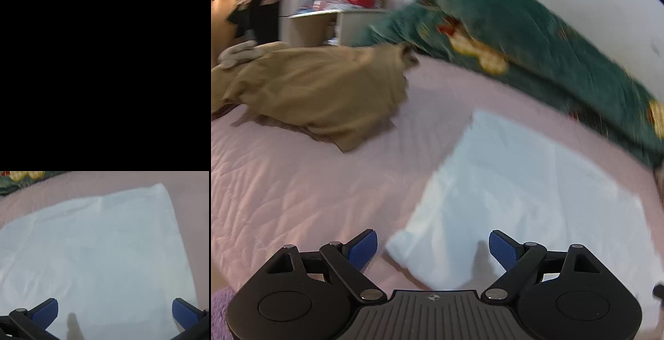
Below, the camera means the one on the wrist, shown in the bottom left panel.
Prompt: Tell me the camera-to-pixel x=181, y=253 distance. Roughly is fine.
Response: That's 19 centimeters.

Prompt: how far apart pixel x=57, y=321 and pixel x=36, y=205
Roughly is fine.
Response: The distance is about 40 centimeters.

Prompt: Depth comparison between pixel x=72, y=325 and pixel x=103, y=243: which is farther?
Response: Pixel x=103, y=243 is further away.

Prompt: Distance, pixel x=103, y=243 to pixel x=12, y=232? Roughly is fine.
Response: 27 centimeters or so.

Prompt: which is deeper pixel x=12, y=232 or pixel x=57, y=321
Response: I'd go with pixel x=12, y=232.

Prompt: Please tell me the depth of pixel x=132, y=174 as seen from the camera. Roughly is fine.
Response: The camera is 42 centimeters from pixel x=132, y=174.

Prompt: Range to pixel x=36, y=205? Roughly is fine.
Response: Depth: 47 centimeters.

